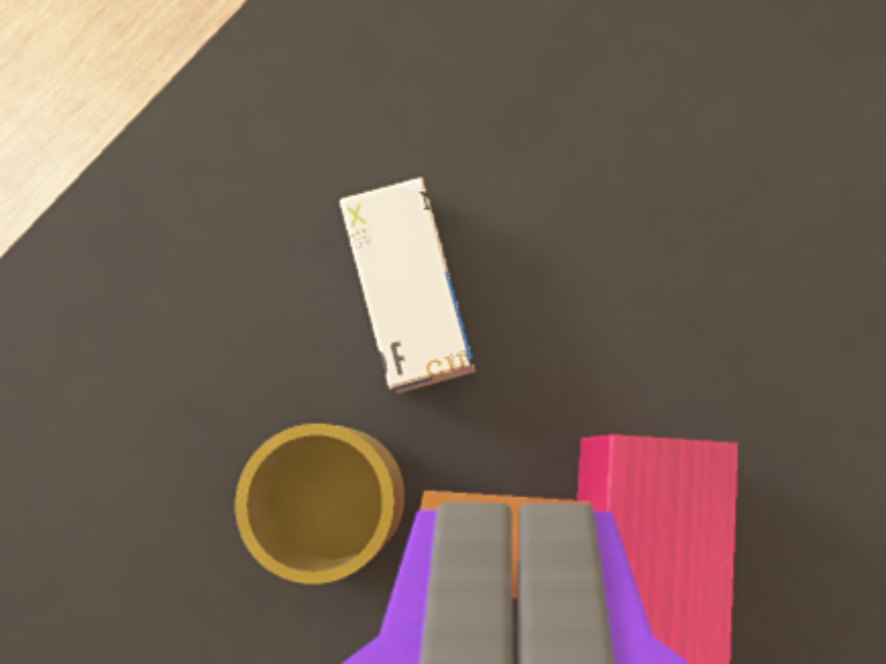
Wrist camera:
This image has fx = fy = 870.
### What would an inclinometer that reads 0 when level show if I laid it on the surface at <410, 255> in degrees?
Around 0°

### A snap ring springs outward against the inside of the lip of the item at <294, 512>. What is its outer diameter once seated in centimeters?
Around 3.4 cm

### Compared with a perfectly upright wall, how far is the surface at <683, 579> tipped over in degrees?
Around 90°

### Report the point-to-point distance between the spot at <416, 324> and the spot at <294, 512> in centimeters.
Around 6.4 cm

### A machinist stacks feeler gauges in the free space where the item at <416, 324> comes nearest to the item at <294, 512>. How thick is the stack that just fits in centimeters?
Around 1.4 cm

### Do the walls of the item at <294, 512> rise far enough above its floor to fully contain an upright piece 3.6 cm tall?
No

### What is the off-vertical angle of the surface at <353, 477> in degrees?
Around 90°

